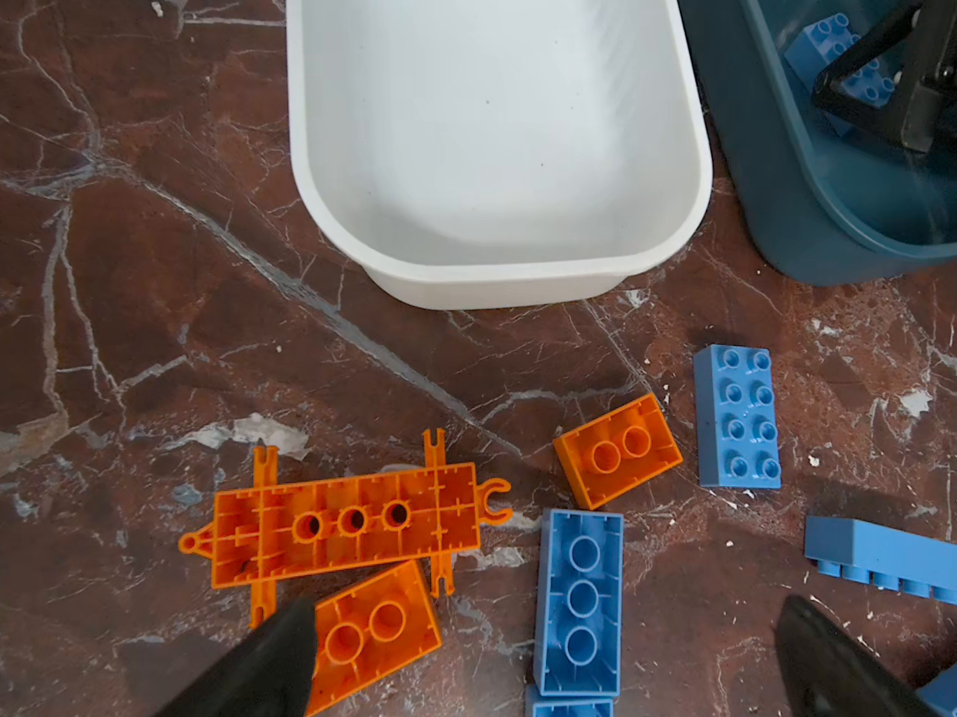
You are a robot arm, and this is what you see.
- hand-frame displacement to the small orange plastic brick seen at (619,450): 3.5 centimetres to the right, 4.1 centimetres down, 11.0 centimetres forward
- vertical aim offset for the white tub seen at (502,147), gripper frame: 7.0 centimetres up
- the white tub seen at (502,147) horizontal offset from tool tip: 1.9 centimetres to the left
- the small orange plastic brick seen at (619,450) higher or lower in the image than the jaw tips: higher
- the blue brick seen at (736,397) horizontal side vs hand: right
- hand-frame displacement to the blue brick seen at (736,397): 9.4 centimetres to the right, 2.8 centimetres down, 13.1 centimetres forward
